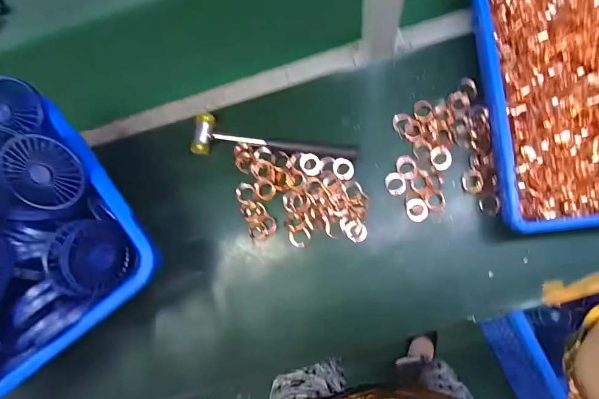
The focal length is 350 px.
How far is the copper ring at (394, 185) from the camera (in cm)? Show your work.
Edges: (395, 172), (395, 196)
Real span ≈ 3.5 cm
Span in pixels = 196 - 172 = 24 px
Distance = focal length * real span / span in pixels = 350 * 3.5 / 24 = 51.0 cm
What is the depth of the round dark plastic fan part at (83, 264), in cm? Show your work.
Edges: (42, 259), (134, 259)
Real span ≈ 11.4 cm
Span in pixels = 134 - 42 = 92 px
Distance = focal length * real span / span in pixels = 350 * 11.4 / 92 = 43.4 cm
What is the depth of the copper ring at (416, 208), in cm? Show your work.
Edges: (416, 197), (416, 222)
Real span ≈ 3.5 cm
Span in pixels = 222 - 197 = 25 px
Distance = focal length * real span / span in pixels = 350 * 3.5 / 25 = 49.0 cm
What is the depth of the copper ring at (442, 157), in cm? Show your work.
Edges: (441, 146), (441, 171)
Real span ≈ 3.7 cm
Span in pixels = 171 - 146 = 25 px
Distance = focal length * real span / span in pixels = 350 * 3.7 / 25 = 51.8 cm
